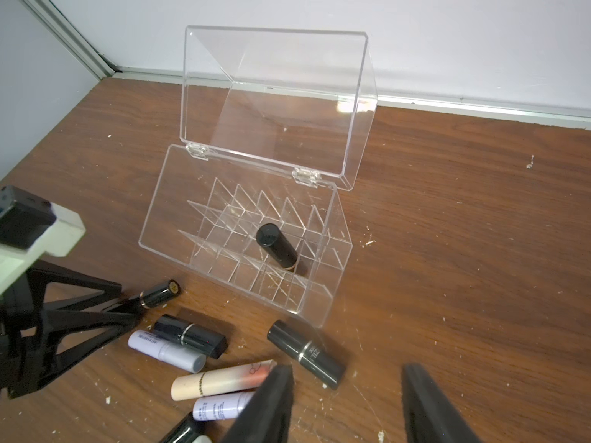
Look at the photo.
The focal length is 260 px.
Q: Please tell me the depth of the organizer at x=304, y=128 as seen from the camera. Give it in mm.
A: It's roughly 384 mm from the lens.
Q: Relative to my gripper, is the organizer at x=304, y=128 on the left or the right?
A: I'm going with left.
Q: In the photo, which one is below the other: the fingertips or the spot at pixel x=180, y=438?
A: In the photo, the spot at pixel x=180, y=438 is below the fingertips.
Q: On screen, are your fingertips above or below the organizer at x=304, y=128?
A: The fingertips appear below the organizer at x=304, y=128 in the photo.
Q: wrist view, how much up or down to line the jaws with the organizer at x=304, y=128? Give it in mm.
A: 42 mm up in the wrist view.
